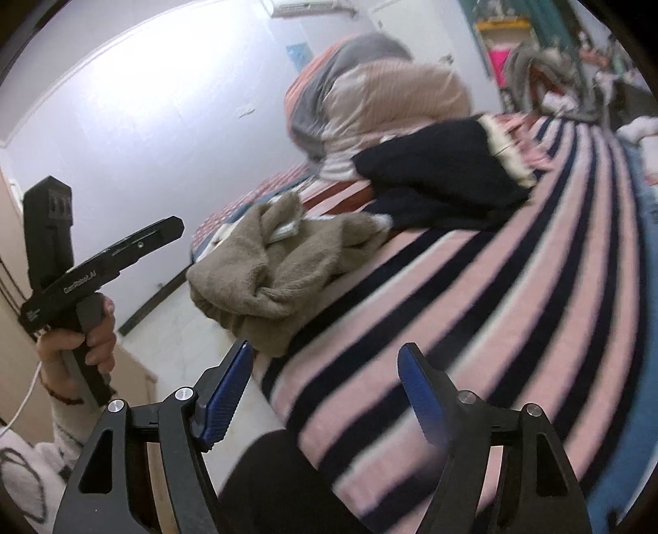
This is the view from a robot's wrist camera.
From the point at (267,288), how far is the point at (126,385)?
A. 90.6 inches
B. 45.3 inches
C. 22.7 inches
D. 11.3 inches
B.
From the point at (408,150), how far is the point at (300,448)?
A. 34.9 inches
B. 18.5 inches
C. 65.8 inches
B.
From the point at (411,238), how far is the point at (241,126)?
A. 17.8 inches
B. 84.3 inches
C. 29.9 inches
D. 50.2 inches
B.
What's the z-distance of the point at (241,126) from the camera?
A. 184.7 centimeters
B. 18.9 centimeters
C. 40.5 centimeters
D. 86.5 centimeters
A.
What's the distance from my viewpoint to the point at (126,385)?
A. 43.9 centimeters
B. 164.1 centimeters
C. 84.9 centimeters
C.
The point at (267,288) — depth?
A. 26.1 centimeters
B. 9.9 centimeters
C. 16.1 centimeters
A.
